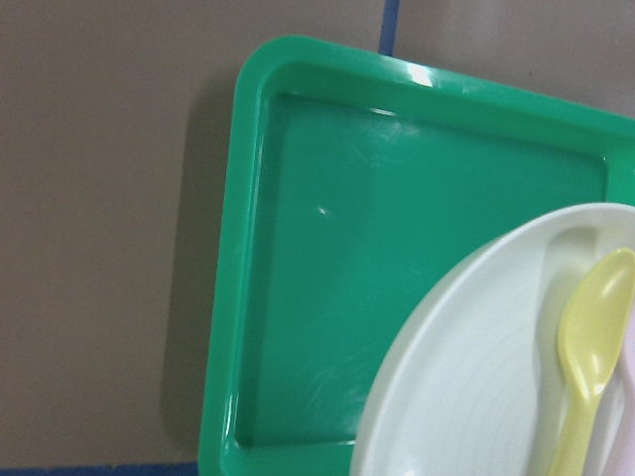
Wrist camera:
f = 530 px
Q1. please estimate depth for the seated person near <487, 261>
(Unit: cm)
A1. This photo doesn't show any seated person.

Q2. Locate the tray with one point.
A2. <327, 254>

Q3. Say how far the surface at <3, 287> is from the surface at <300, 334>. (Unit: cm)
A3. That's roughly 16.7 cm.

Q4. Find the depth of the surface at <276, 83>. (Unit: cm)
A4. That's 30.7 cm.

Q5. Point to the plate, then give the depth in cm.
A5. <487, 392>, 18.8 cm

